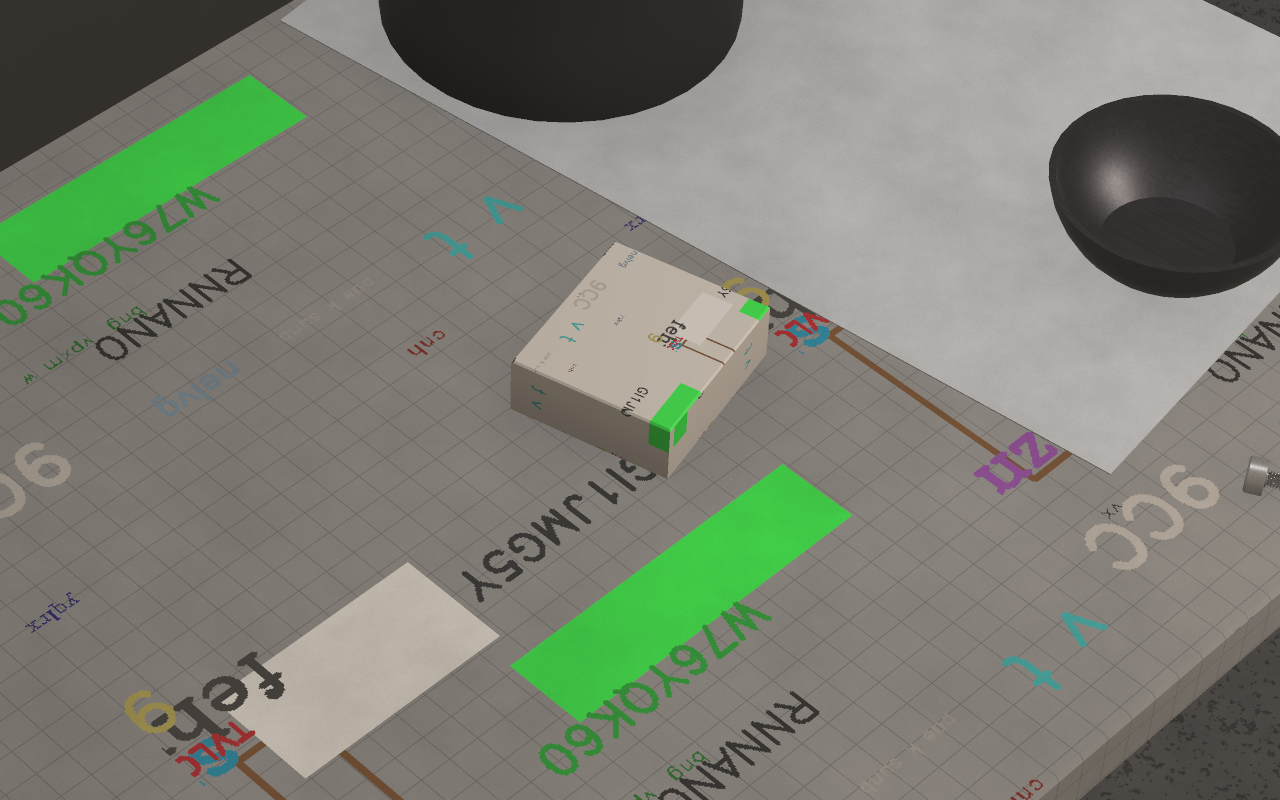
the bowl at (1170, 193) → the box at (639, 359) length	26 centimeters
distance from camera to the box at (639, 359)	145 centimeters
the surface at (459, 789) range from camera	133 centimeters
depth at the bowl at (1170, 193)	156 centimeters
camera-to-surface at (495, 35) distance	155 centimeters
true distance the surface at (428, 51) to the surface at (597, 281)	17 centimeters
camera range to the surface at (713, 335)	146 centimeters
distance camera to the surface at (597, 281)	148 centimeters
